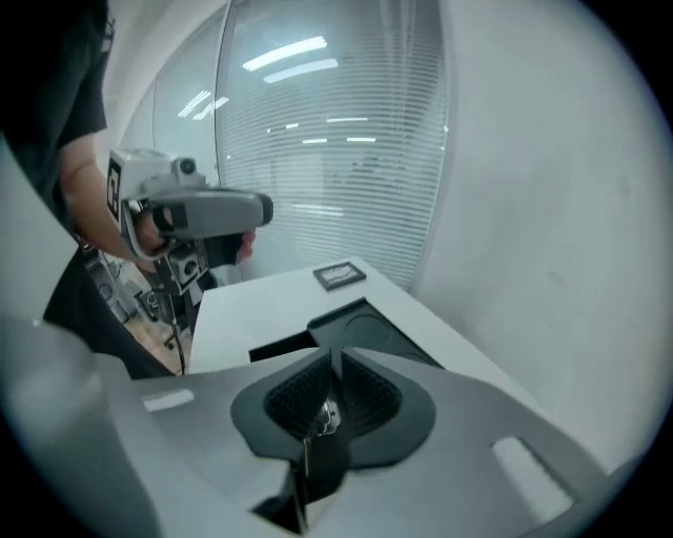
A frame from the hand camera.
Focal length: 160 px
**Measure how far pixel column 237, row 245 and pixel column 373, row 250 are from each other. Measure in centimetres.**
61.1 cm

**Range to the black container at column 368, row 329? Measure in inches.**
11.0 in

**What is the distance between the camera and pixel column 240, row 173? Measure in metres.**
0.704 m

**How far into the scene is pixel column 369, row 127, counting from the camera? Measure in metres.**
0.462 m

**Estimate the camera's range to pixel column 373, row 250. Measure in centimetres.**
69.6 cm

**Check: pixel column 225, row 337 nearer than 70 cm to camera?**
yes

